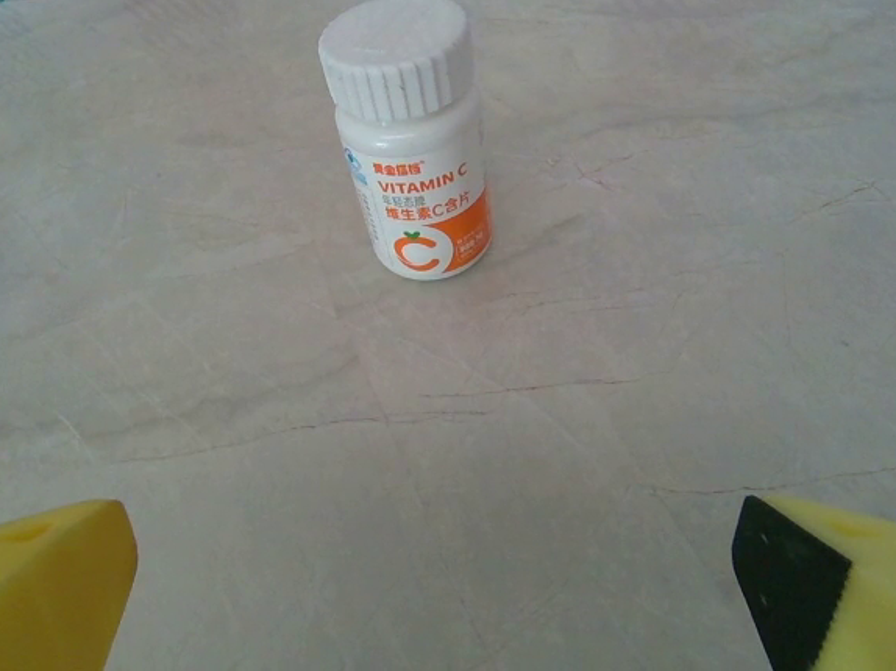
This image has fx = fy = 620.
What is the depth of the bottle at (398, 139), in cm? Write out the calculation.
Physical size: about 4.1 cm
Endpoints: (343, 147), (481, 129)
Apparent size = sqrt((481 - 343)^2 + (147 - 129)^2) = 139 px
Distance from the camera = focal length * physical size / apparent size = 620 * 4.1 / 139 = 18.3 cm
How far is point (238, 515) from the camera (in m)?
0.172
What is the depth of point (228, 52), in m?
0.346
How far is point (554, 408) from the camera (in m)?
0.178
